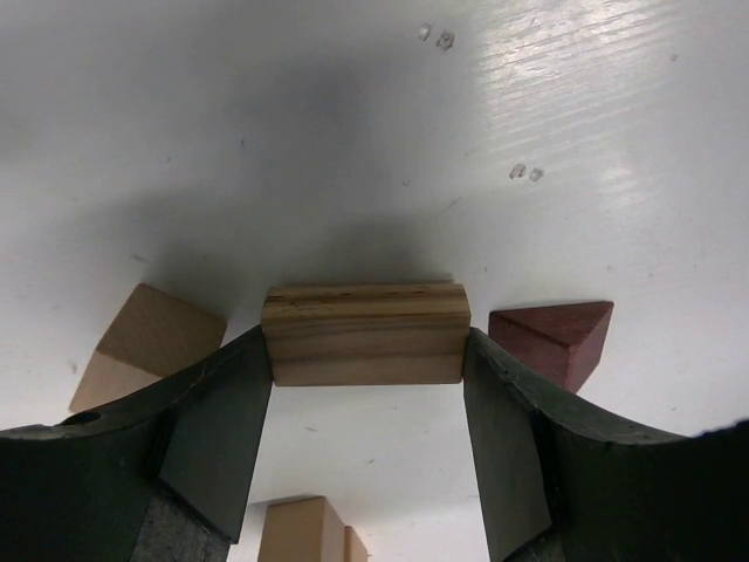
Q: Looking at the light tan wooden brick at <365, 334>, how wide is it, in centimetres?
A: 3.1 cm
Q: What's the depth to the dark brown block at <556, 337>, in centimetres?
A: 14.1 cm
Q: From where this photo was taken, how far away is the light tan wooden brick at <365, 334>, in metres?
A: 0.133 m
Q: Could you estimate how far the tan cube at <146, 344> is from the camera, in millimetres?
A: 127 mm
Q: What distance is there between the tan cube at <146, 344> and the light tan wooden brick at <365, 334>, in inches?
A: 2.4 in
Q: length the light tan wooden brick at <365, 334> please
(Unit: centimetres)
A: 5.9 cm
